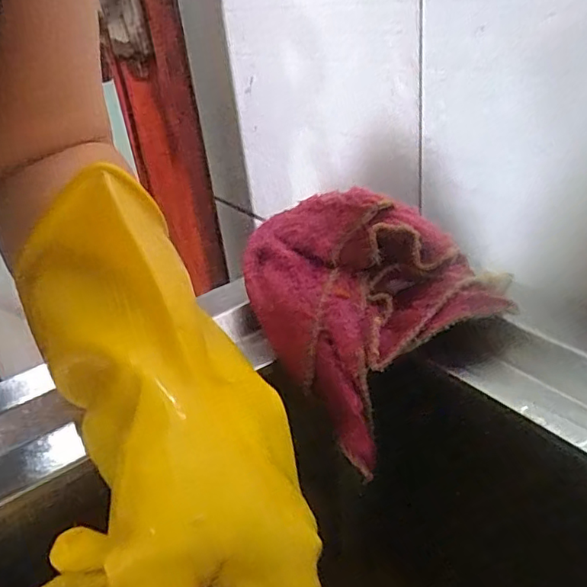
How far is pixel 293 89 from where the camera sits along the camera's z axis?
1.379ft

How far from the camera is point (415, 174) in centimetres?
34.6

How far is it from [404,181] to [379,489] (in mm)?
189

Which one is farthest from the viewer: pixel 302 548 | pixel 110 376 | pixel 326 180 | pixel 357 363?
pixel 326 180

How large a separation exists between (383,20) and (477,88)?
0.07 m

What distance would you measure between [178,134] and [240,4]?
119 millimetres

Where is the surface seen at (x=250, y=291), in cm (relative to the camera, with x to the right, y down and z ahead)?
(-2.2, -0.1, 28.4)

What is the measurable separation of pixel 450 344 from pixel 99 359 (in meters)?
0.16

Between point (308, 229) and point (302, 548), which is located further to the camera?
point (308, 229)

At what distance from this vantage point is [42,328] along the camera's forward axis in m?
0.25

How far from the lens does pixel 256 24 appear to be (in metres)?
0.42

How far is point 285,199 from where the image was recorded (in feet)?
1.60

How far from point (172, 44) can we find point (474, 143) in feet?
0.92

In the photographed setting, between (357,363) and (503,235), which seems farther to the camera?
(503,235)

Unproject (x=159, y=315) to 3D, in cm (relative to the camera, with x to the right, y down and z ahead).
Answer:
(-5.3, 0.9, 21.8)

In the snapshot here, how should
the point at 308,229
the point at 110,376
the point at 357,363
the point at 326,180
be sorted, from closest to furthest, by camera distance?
the point at 110,376 → the point at 357,363 → the point at 308,229 → the point at 326,180

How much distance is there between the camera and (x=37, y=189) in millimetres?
311

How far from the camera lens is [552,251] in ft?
0.94

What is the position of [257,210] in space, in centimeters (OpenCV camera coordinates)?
(-3.5, -8.1, 53.7)

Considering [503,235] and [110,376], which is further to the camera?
[503,235]

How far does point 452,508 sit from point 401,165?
8.08 inches

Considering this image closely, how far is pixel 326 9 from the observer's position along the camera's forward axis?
1.173 feet

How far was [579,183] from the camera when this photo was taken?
267mm
